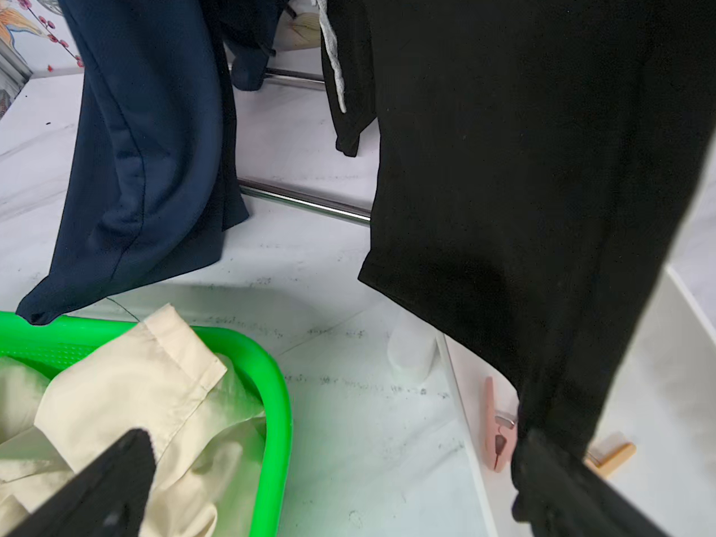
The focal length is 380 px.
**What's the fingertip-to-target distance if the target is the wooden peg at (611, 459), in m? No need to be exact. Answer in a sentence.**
The distance from the fingertips to the wooden peg at (611, 459) is 0.26 m.

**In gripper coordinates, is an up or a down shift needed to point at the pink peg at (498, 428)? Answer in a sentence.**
In the gripper's own frame, pointing straight at the pink peg at (498, 428) requires the gripper to move down.

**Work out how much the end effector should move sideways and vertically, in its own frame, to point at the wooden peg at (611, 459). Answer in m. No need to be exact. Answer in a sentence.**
Aligning the claw with the wooden peg at (611, 459) in gripper coordinates takes 0.19 m right and 0.15 m down.

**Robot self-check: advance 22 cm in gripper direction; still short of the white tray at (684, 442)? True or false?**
false

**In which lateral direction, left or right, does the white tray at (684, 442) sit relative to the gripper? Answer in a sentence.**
The side of the gripper that the white tray at (684, 442) is on is the right.

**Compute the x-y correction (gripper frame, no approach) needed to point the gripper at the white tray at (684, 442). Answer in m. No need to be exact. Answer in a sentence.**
The sideways and vertical offset from the gripper's axis to the white tray at (684, 442) is 0.24 m right and 0.14 m down.

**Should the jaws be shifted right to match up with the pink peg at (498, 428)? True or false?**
true

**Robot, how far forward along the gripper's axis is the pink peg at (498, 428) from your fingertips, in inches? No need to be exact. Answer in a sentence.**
The fingertips would come level with the pink peg at (498, 428) after a forward move of 5 in.

